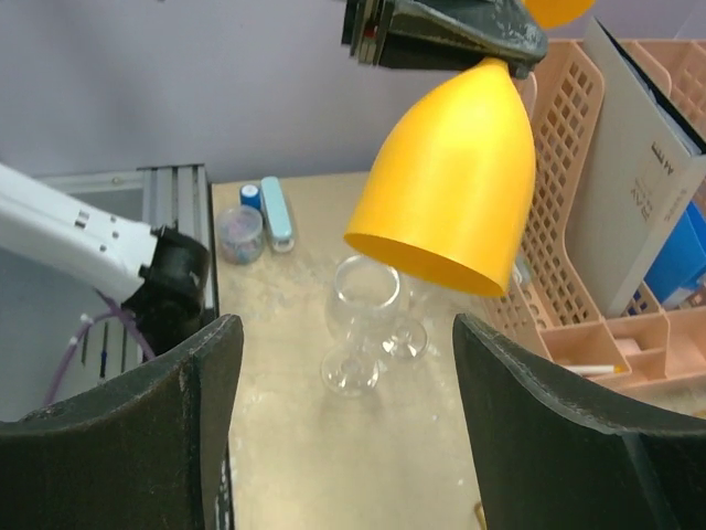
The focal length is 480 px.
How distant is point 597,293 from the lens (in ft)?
1.81

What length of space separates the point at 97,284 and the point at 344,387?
279mm

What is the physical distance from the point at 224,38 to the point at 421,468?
22.07 inches

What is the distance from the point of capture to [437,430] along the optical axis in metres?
0.53

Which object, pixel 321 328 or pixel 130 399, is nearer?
pixel 130 399

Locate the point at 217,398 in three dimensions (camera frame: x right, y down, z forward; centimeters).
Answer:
(-3.4, 3.3, 12.0)

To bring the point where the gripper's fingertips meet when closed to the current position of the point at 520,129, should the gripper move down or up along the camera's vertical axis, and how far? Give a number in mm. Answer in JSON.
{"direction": "up", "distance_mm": 79}

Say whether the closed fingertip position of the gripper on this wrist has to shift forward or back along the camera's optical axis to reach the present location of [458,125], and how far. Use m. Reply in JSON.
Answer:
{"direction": "forward", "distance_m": 0.057}

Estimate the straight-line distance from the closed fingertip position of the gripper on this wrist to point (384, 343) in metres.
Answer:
0.45

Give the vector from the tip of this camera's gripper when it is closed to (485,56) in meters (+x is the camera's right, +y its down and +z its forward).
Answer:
(0.068, -0.122, 0.092)

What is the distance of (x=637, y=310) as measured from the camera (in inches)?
22.77

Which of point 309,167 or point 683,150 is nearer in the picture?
point 683,150

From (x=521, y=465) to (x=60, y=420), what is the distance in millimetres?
79

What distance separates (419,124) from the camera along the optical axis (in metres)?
0.21

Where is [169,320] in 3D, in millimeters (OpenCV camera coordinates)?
(-177, 54, 459)

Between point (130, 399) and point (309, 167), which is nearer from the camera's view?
point (130, 399)

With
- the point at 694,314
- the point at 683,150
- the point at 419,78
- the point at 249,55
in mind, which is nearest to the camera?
the point at 683,150

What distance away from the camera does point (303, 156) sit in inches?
30.51

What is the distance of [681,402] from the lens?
1.871ft

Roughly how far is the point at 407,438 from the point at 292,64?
0.50 m

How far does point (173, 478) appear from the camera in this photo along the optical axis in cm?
9.1

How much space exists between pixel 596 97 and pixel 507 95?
1.132 feet

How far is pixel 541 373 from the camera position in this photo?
3.71 inches

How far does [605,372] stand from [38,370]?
24.33 inches

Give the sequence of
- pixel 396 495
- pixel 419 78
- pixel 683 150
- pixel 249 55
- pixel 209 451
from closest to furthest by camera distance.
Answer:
pixel 209 451, pixel 683 150, pixel 396 495, pixel 249 55, pixel 419 78

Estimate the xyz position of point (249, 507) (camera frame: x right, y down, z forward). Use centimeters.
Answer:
(-10.1, 23.7, 46.3)

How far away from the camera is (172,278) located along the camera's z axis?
1.451 ft
